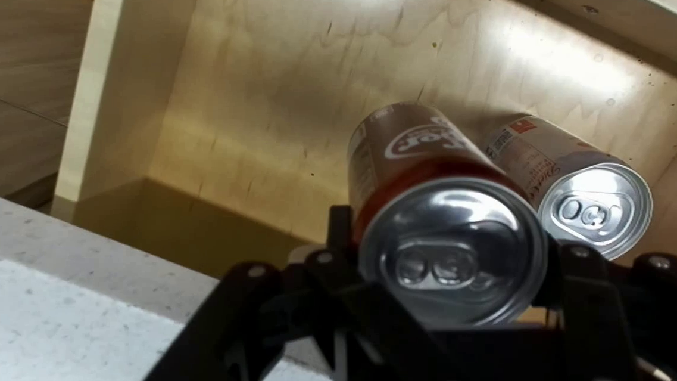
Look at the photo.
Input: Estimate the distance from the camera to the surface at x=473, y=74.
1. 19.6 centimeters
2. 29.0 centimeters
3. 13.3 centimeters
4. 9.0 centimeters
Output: 2
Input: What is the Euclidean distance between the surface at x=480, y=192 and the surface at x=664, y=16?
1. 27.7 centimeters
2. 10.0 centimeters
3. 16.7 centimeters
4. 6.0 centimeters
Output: 3
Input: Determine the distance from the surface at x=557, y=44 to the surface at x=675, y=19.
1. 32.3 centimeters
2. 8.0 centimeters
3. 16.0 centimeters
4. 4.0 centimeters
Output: 2
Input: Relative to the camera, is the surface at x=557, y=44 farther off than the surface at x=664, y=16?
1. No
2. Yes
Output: 2
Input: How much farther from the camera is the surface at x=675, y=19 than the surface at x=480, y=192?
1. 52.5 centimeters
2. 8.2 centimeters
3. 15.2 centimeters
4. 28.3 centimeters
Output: 2
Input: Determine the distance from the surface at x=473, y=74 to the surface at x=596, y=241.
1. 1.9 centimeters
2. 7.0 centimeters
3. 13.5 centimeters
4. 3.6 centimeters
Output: 3
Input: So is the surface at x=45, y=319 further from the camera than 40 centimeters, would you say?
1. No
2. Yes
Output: 1
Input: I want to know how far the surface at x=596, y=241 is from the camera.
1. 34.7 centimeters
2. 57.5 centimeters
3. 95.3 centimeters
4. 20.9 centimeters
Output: 4
